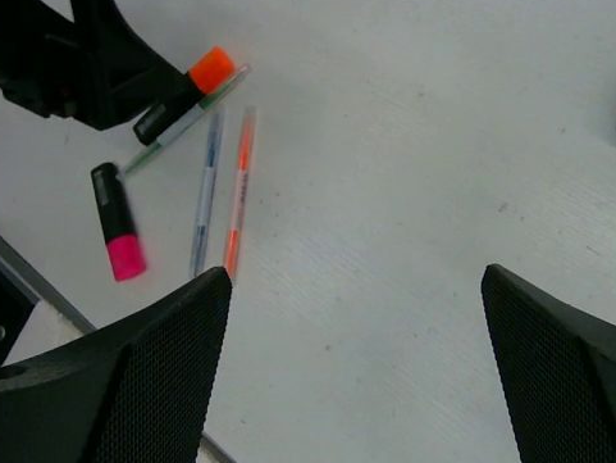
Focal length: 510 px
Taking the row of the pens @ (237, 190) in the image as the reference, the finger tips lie below it.
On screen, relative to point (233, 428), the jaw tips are higher.
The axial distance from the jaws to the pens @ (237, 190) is 18.0 cm.
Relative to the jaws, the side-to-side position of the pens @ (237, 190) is 9.6 cm to the left.
